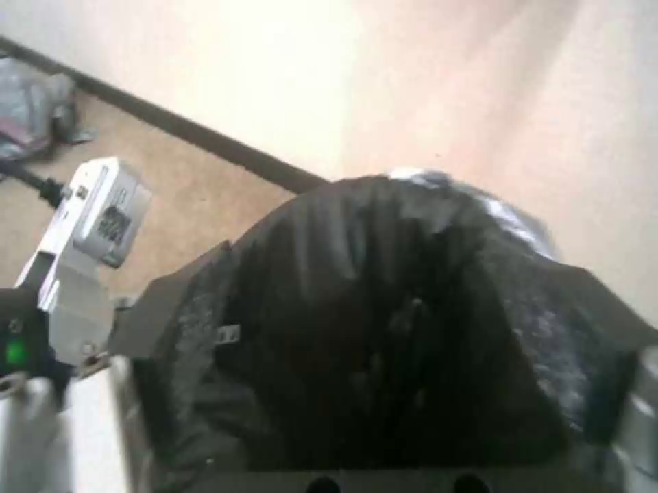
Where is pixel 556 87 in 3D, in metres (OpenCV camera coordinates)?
(0.262, -0.141, 0.385)

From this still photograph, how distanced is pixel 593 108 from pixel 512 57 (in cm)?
10.0

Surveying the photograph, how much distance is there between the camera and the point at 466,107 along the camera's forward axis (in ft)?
1.482

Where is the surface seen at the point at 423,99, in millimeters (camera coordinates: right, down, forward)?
(132, -160, 475)

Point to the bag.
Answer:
[384, 328]

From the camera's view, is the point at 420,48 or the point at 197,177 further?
the point at 197,177

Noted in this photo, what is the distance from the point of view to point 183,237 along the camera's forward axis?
69.9 centimetres

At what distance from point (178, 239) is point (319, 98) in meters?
0.373

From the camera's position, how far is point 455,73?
0.434m

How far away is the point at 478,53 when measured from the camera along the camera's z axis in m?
0.407

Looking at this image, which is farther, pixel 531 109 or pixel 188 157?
pixel 188 157

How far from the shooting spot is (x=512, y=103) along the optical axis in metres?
0.419

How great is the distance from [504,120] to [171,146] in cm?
77.7

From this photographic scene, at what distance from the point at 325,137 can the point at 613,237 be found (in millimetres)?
449

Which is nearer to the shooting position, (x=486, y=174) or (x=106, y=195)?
(x=106, y=195)

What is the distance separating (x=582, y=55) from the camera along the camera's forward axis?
357 millimetres

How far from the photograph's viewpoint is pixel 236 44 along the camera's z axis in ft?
1.989

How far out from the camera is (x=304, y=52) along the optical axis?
538 mm
